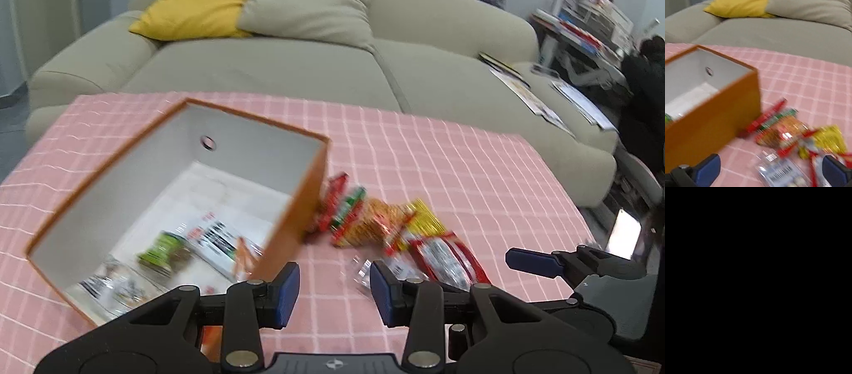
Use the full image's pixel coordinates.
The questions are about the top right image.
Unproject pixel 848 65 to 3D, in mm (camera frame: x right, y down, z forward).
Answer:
(293, -98, 574)

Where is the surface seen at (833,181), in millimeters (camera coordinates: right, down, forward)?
(45, 53, 101)

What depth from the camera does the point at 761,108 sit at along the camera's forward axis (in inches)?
14.73

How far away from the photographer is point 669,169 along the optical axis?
0.252 meters

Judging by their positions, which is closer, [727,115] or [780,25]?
[727,115]

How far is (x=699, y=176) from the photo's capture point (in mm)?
96

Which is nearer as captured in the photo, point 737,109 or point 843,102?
point 737,109

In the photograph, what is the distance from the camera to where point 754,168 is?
297 mm

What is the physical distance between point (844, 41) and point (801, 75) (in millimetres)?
353

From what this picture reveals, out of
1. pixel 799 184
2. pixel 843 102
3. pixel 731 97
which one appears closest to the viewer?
pixel 799 184

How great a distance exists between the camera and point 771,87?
47.1cm

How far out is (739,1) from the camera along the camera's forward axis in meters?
0.957

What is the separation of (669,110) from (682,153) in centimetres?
19.9

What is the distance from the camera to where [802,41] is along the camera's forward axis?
68.7cm

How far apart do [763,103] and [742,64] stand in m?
0.115

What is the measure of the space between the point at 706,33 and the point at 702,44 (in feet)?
0.496

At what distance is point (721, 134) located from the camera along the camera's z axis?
31.4 centimetres
